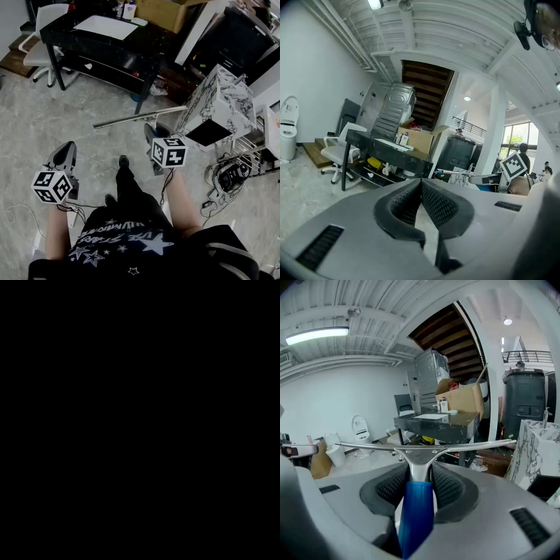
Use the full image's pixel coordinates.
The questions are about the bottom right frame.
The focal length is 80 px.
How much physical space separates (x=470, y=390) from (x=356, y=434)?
9.315ft

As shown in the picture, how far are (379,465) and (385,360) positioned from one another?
3.165m

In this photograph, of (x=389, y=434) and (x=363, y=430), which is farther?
(x=389, y=434)

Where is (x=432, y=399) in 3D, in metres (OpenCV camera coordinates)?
(0.241, -0.402, 1.590)

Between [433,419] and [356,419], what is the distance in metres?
2.468

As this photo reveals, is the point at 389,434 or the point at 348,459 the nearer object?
the point at 348,459

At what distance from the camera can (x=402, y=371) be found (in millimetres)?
3221

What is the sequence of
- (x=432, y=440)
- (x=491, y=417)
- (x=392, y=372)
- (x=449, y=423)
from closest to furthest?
(x=449, y=423)
(x=491, y=417)
(x=432, y=440)
(x=392, y=372)

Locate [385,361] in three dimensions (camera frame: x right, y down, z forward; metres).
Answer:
(-1.267, -2.142, 2.548)

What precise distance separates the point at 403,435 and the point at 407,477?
1.419 meters

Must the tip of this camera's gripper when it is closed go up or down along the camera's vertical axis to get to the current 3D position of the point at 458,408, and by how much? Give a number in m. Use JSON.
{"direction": "up", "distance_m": 0.203}

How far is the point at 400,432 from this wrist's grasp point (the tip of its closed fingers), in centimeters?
121.1

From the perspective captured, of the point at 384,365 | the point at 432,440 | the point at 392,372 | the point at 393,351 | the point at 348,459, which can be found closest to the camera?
the point at 432,440

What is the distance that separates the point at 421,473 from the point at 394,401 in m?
3.199

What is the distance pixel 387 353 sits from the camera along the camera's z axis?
6.683ft

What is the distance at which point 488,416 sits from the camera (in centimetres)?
154.2

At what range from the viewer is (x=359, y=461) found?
1.627 m

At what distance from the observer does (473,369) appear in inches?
83.38

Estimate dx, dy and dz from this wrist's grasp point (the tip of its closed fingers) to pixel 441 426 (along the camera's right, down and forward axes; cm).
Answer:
(17.0, -0.1, 52.1)

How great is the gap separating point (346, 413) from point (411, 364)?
3.329 meters

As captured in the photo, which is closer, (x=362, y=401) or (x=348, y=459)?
(x=348, y=459)

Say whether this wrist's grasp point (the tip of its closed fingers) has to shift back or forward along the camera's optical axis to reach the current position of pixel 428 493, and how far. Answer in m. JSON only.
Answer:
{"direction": "back", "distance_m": 0.032}

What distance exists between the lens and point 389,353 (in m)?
2.095

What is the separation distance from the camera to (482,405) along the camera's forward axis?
1.004m

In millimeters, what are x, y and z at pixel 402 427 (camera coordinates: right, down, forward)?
(-245, 110, 1123)

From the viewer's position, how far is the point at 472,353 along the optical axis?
163.3 centimetres

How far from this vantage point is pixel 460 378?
262.3 cm
